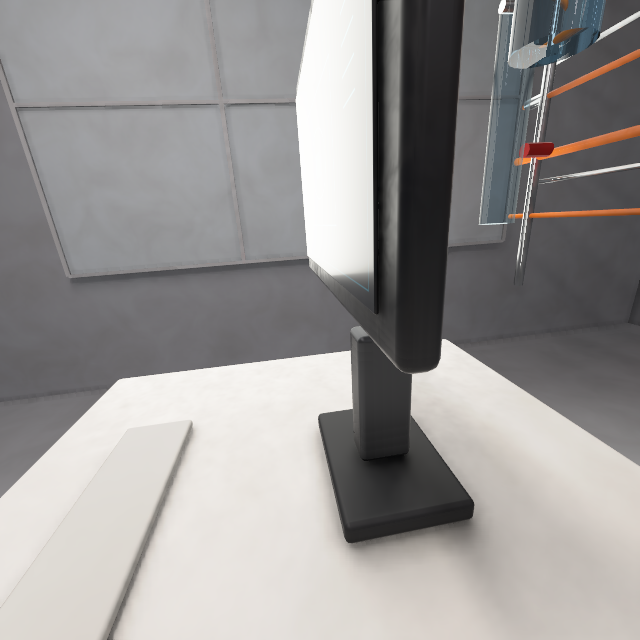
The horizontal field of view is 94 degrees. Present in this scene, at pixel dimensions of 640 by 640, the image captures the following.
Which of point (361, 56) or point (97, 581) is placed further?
point (97, 581)

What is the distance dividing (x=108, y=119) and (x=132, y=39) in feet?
1.661

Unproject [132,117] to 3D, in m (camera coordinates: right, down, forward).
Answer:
(-1.273, -1.375, 2.011)

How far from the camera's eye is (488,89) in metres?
2.290

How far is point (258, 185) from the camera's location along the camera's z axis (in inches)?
88.65

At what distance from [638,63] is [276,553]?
4180mm

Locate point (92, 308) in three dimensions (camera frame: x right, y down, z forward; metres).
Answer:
(-1.836, -0.093, 2.389)

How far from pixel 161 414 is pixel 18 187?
2.399 meters

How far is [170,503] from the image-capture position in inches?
22.04

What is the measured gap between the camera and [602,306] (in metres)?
3.141

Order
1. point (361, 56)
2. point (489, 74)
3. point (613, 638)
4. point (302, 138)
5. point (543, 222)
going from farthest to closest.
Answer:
point (543, 222) → point (489, 74) → point (302, 138) → point (613, 638) → point (361, 56)

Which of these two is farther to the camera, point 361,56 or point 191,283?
point 191,283

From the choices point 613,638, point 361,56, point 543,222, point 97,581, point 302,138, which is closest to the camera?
point 361,56

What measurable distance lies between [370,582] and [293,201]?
232.3cm

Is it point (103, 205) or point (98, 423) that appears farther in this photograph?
point (103, 205)

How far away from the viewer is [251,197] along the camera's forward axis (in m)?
2.269

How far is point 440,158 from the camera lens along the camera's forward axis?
6.90 inches

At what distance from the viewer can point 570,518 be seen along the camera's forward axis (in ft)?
1.589

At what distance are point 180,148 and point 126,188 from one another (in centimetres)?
48.5

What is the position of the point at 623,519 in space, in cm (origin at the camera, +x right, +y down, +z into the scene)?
(48.9, 32.2, 47.7)

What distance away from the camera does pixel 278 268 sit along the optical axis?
8.252 ft

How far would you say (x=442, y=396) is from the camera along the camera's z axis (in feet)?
2.727

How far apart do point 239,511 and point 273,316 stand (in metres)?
2.151
